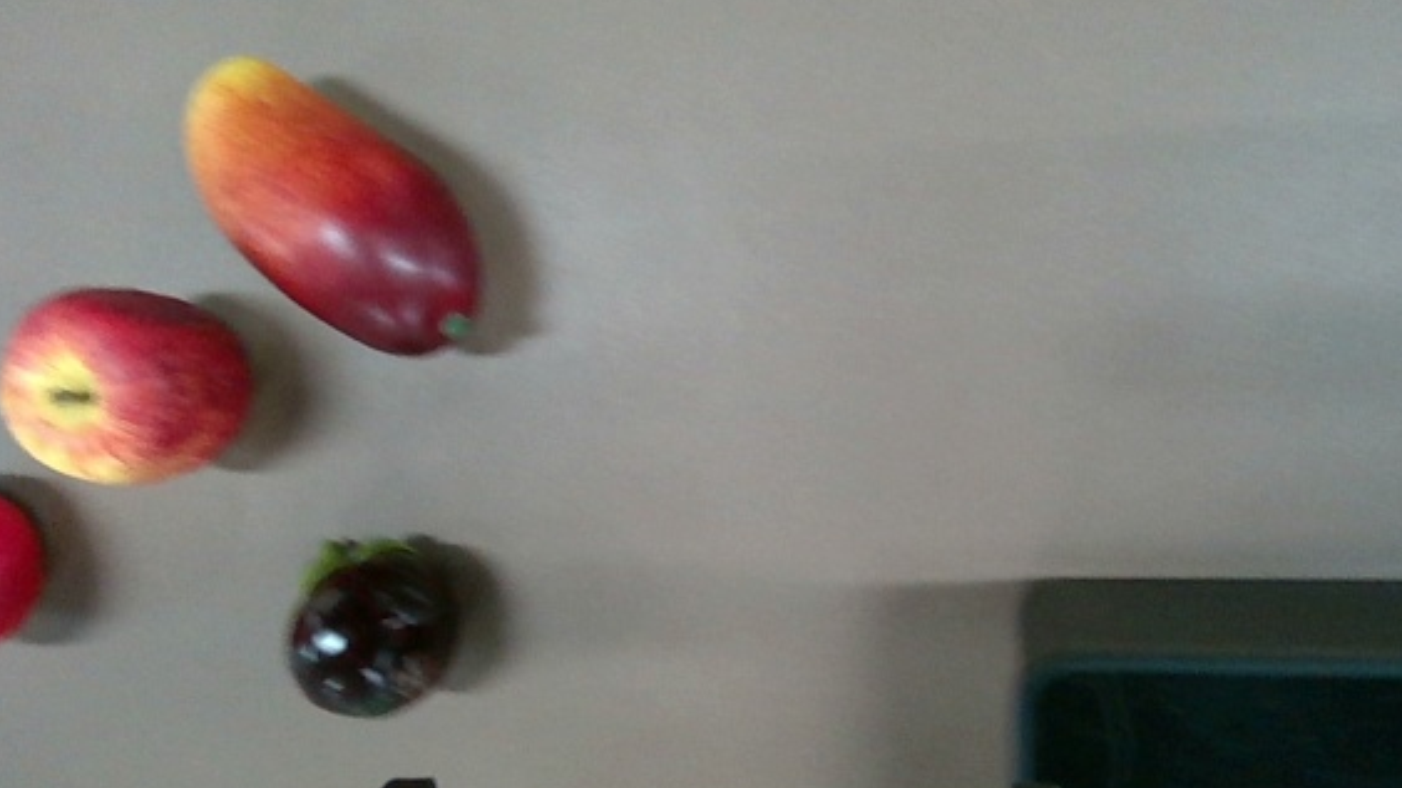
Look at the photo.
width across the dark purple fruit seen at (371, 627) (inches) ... 2.3
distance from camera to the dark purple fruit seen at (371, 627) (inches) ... 13.4
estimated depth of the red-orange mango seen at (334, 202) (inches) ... 12.0
